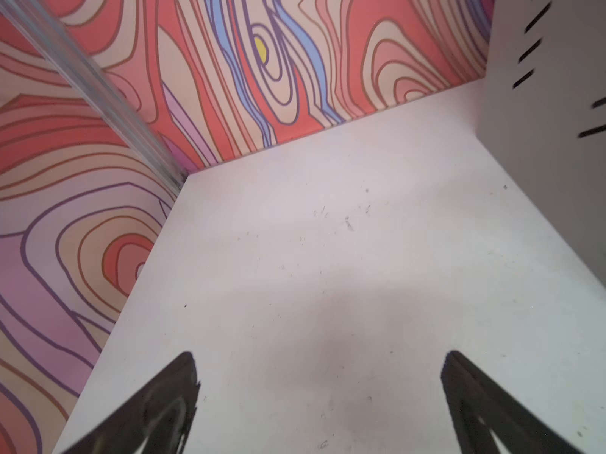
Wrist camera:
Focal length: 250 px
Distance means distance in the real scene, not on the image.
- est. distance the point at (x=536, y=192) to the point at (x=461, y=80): 277mm.
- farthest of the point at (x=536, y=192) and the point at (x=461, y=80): The point at (x=461, y=80).
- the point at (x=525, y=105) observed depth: 199mm.
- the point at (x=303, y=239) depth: 302mm.
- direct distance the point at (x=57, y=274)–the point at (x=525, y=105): 547mm.
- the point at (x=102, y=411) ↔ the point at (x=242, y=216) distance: 240mm.
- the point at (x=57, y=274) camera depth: 352mm.
